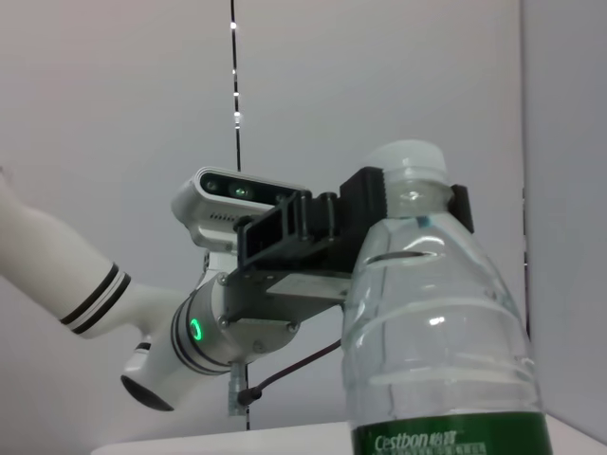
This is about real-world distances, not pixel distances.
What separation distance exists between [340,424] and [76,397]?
351 mm

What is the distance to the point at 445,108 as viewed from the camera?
82.0cm

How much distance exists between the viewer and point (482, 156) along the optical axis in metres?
0.829

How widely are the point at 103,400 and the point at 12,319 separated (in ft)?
0.510

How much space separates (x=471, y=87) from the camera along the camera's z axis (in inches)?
32.32

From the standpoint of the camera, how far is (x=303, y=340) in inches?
31.79

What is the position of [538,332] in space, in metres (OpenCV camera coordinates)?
(0.325, 0.147, 0.824)

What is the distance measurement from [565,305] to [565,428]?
0.522 ft

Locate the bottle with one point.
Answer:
(441, 352)

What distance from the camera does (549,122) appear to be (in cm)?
76.8

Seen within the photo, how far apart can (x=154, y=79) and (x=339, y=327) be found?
0.422 meters

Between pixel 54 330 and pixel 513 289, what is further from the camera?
pixel 513 289

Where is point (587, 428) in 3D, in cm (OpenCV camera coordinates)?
(34.8, 25.1, 72.7)

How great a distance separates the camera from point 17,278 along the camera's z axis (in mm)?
417

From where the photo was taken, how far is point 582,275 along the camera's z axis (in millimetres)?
720

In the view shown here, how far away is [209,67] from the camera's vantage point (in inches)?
30.53
